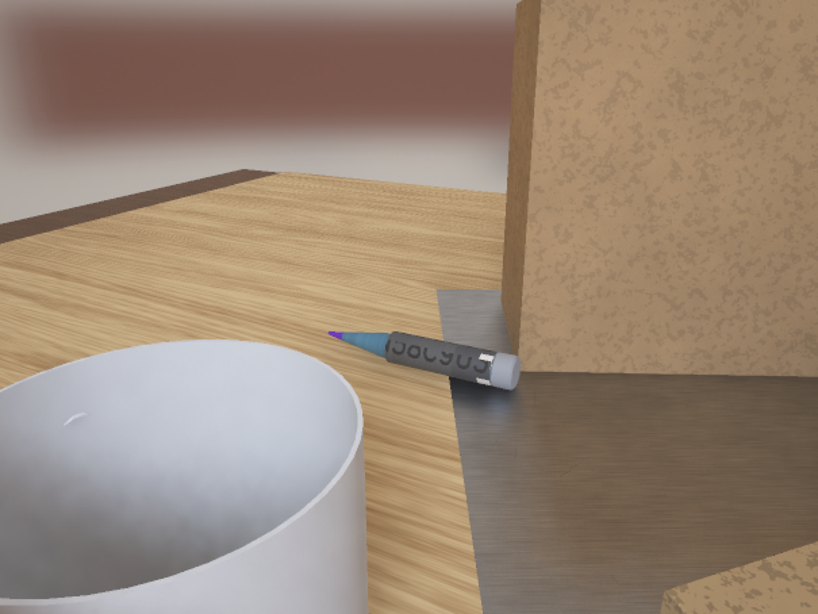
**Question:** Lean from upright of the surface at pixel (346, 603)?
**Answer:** 0 deg

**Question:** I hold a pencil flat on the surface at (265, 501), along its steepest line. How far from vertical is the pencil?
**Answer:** 1 deg

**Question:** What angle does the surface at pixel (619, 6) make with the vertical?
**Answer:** 0 deg

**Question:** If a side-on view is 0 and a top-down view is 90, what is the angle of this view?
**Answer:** 22 deg

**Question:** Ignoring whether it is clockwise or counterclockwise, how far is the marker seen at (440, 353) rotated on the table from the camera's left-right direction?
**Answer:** 26 deg

